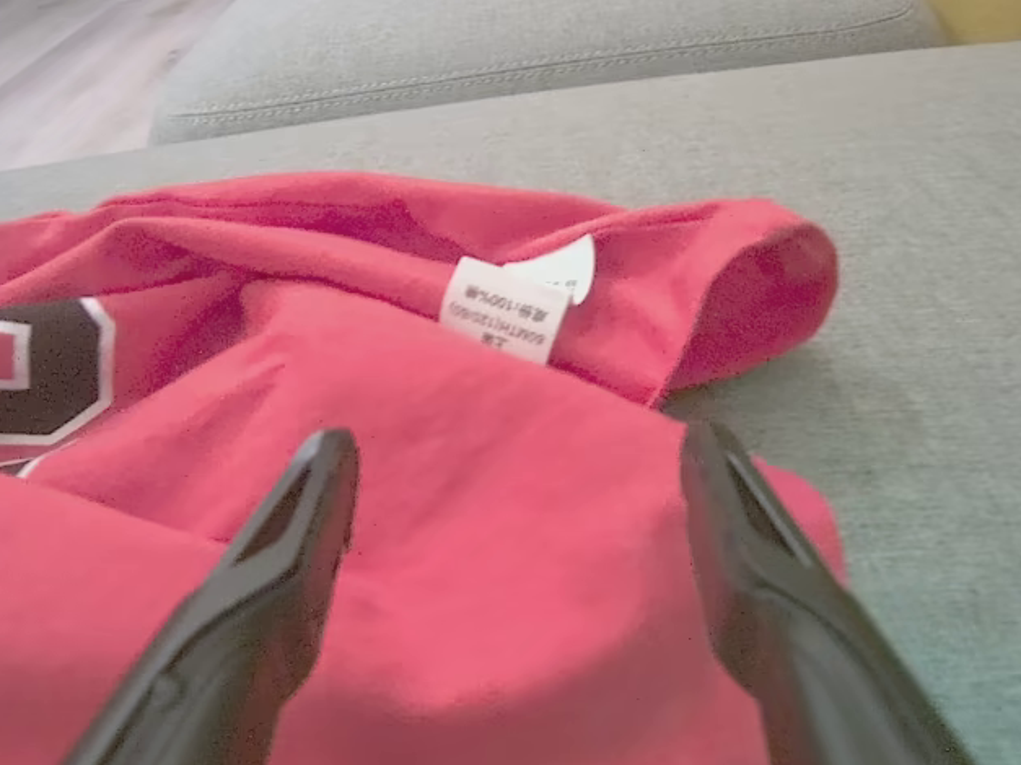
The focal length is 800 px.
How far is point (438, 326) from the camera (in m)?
0.161
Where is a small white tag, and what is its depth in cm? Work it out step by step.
Pixel: (502, 308)
Edge pixels: (448, 290), (557, 329)
Apparent size = √((557 − 448)² + (329 − 290)²) = 116 px
True size ≈ 2.4 cm
Distance = focal length × true size ÷ apparent size = 800 × 2.4 ÷ 116 = 16.6 cm
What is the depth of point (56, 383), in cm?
17.5
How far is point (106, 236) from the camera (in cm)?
19.0
